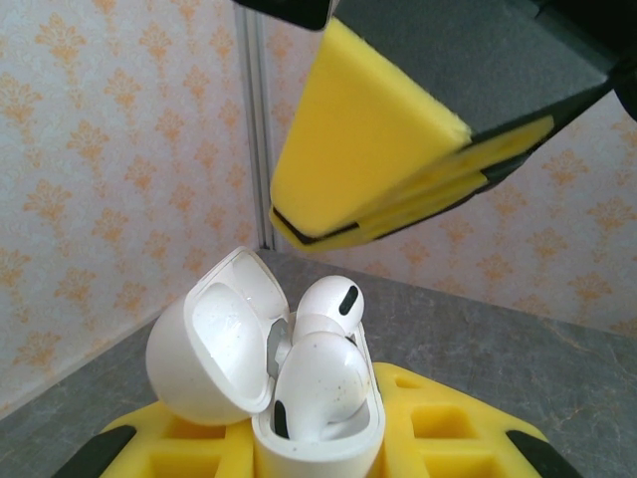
From where this photo was taken, how far away is point 335,70? I need it in metres. Format: JSON
Answer:
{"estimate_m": 0.073}
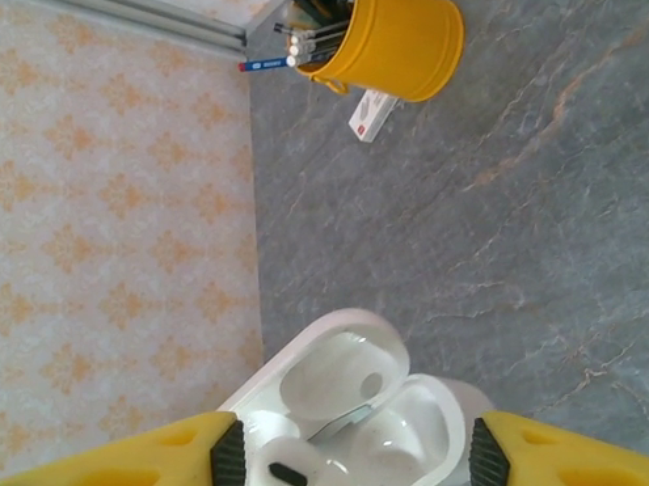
From where this photo was taken, how far away is point 543,149? I need it in metres. Format: JSON
Answer:
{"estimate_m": 0.357}
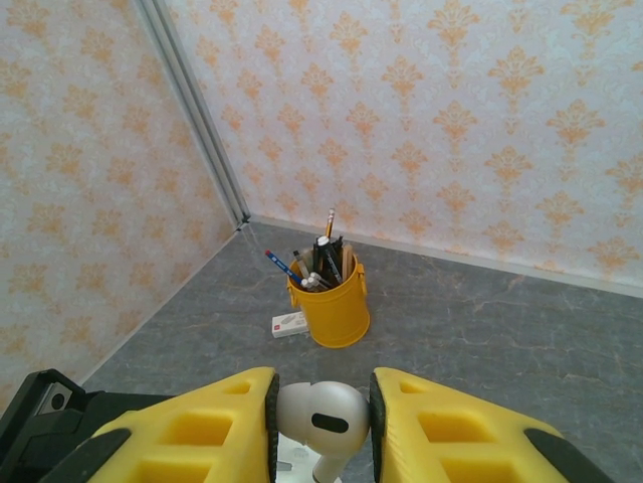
From where this photo was taken, how far away is point 174,188? I need it in metres. Format: JSON
Answer:
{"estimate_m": 0.785}
